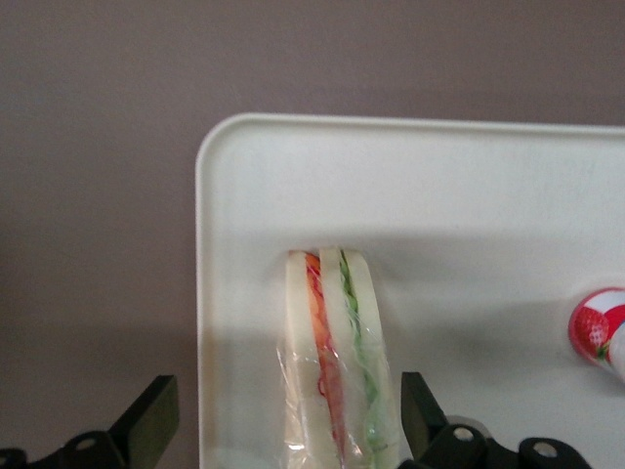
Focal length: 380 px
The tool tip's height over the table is 79 mm.
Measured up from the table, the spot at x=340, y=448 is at 85 mm.
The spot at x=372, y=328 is 61 mm above the table.
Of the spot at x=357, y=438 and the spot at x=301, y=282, the spot at x=357, y=438 is higher.
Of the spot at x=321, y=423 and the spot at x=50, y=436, the spot at x=50, y=436 is lower.
